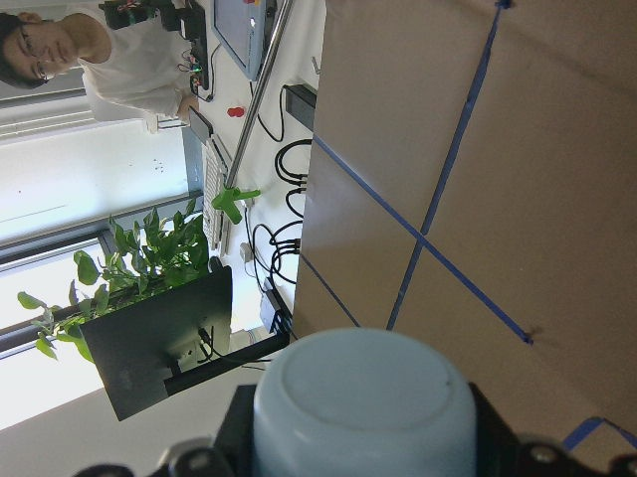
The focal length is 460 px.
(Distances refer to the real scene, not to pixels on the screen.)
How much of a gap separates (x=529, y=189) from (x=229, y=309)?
2.748ft

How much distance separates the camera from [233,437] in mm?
120

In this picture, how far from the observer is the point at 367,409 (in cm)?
10.6

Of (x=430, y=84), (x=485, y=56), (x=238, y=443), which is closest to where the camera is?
(x=238, y=443)

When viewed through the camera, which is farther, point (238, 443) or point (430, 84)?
point (430, 84)

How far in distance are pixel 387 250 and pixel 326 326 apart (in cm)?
28.5

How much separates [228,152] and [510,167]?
91.0cm

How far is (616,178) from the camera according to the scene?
12.98 inches

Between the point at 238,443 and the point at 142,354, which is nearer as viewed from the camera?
the point at 238,443

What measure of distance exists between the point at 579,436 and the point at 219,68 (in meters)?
0.994

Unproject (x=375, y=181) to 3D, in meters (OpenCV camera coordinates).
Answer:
(0.069, -0.071, 0.576)

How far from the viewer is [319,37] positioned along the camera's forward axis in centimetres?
70.6

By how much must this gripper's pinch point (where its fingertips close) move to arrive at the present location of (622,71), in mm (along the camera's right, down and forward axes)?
(189, -169, 145)

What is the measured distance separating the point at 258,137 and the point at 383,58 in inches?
21.56

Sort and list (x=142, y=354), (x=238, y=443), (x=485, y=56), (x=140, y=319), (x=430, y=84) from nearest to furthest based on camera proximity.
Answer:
1. (x=238, y=443)
2. (x=485, y=56)
3. (x=430, y=84)
4. (x=140, y=319)
5. (x=142, y=354)

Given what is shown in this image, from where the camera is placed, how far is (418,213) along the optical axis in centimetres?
52.4

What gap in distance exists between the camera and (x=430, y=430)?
0.102 m

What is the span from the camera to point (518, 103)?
37.8 centimetres

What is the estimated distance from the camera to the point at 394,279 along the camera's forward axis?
606 millimetres

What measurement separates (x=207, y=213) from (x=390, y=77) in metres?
1.042

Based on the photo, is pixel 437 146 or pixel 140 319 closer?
pixel 437 146

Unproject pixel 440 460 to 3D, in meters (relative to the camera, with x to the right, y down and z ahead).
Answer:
(0.026, 0.049, 0.101)

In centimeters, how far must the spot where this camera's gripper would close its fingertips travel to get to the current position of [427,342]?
45.2

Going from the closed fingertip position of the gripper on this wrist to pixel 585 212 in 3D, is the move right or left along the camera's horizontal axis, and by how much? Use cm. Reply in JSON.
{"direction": "right", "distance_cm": 19.3}

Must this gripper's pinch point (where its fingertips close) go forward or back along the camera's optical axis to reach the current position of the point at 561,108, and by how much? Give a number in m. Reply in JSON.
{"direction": "forward", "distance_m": 0.188}

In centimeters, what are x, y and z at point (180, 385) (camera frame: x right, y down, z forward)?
(-33.9, 35.6, 112.2)

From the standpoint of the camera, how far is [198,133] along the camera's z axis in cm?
133.7
